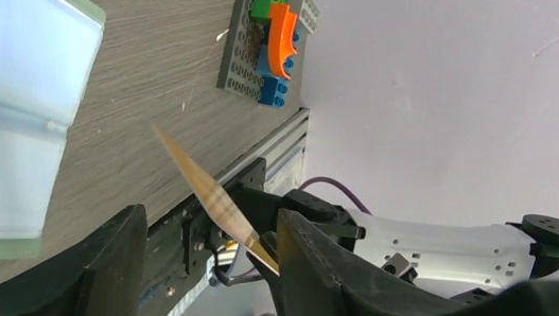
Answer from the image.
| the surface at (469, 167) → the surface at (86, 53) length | 0.63 m. |
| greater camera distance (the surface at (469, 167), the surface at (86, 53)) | The surface at (469, 167). |
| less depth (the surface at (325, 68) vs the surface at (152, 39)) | The surface at (152, 39). |
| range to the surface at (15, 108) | 0.23 m. |
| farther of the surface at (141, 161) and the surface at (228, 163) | The surface at (228, 163). |
